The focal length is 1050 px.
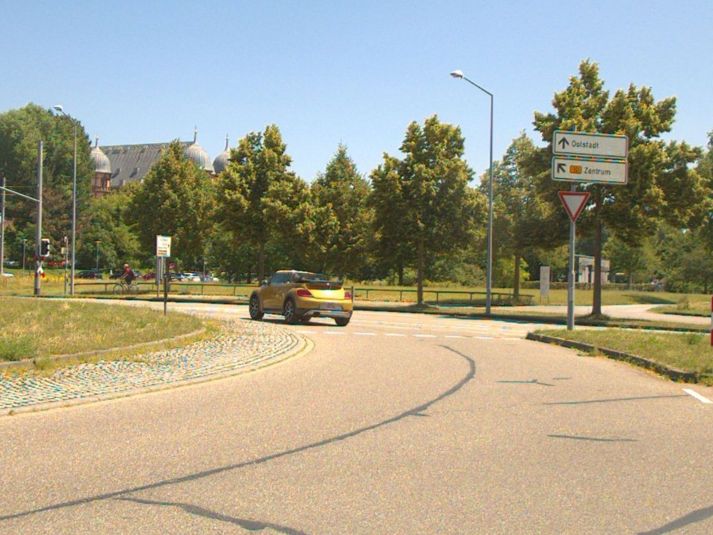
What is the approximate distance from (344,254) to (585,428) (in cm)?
5267

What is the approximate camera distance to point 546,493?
7409 mm

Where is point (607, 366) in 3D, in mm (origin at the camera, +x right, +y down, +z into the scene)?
(4195, 1581, 17940)

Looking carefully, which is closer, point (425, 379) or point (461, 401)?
point (461, 401)

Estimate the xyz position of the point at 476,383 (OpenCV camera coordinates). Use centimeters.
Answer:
(161, 149, 1425)

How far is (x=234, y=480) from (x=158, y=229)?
6269 cm

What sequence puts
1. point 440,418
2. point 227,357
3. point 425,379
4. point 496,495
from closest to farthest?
point 496,495 < point 440,418 < point 425,379 < point 227,357

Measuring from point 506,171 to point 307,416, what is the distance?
4874 centimetres

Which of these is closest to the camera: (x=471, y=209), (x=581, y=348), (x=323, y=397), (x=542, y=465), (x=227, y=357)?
(x=542, y=465)

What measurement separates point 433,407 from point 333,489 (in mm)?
4572

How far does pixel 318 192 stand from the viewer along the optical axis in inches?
2523

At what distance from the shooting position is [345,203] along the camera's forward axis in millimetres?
63171

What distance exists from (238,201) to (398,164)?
351 inches

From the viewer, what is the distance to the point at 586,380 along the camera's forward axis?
15348 mm

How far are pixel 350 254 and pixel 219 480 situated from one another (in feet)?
186

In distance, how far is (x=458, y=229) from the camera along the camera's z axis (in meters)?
50.7

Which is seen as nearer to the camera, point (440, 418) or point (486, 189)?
point (440, 418)

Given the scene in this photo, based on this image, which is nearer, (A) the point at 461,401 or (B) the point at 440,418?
(B) the point at 440,418

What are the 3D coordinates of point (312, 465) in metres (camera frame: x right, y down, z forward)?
(-0.33, 1.44, 7.97)

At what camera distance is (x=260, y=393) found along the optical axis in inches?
478

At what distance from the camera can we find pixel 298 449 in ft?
28.3

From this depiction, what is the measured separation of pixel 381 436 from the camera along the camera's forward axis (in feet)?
30.9

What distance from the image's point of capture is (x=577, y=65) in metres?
45.9
